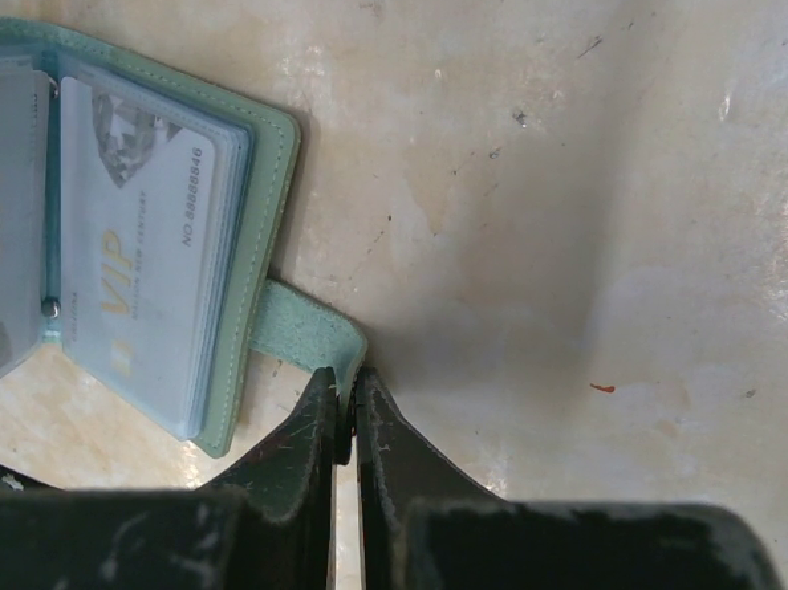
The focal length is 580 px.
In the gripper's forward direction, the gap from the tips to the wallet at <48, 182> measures 46 millimeters.
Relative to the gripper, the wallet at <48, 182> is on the left.
